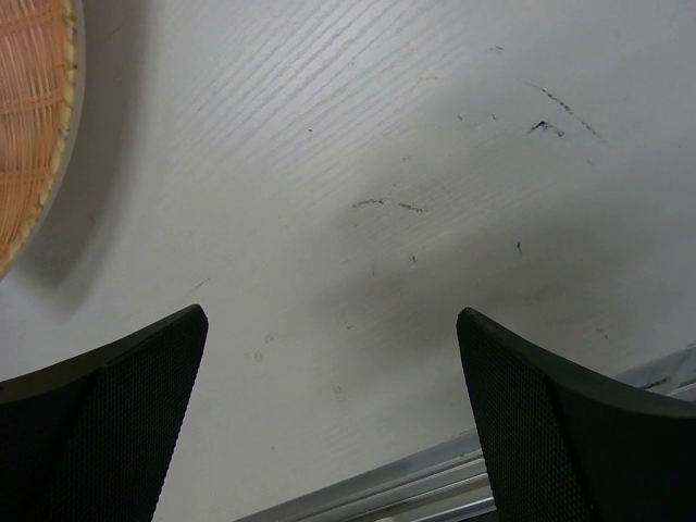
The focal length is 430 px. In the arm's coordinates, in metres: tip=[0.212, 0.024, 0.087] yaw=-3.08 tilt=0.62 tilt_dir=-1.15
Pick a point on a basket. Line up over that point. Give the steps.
Basket: at (39, 29)
Going straight down, the gripper lands at: (373, 256)
Offset right in the picture ≈ -0.167 m
Offset up in the picture ≈ 0.109 m
Picture right, in the arm's axes = (cos(yaw), sin(yaw)) = (cos(-3.08), sin(-3.08)) = (-0.998, -0.062)
Picture up, in the arm's axes = (-sin(yaw), cos(yaw)) = (0.062, -0.998)
Move = offset right * picture right + offset up * picture up = -0.167 * (-0.998, -0.062) + 0.109 * (0.062, -0.998) = (0.173, -0.098) m
Target = tip + move = (0.212, 0.024) + (0.173, -0.098) = (0.385, -0.074) m
Length of the move = sqrt(0.173^2 + (-0.098)^2) = 0.199 m
Lined up to begin with (within 0.02 m)? 0.199 >= 0.02, so no
